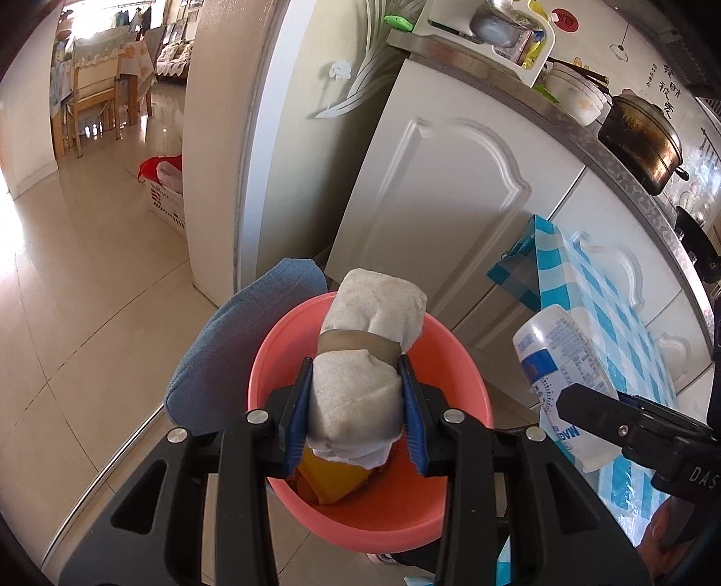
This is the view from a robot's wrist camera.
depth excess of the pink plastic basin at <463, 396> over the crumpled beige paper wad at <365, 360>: 13.9 centimeters
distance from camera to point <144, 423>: 46.9 centimeters
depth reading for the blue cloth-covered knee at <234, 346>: 22.7 centimeters
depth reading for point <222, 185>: 41.1 centimeters
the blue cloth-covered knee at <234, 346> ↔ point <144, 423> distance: 54.4 centimeters
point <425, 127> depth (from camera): 45.6 centimeters
